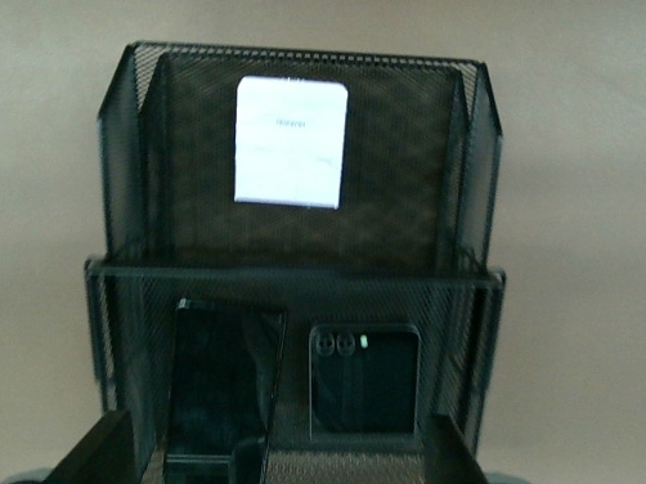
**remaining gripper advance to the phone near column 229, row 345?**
Approx. 16 cm.

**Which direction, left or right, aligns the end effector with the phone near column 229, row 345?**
Left!

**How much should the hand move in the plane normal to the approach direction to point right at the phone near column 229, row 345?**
Left 4 cm, down 2 cm.

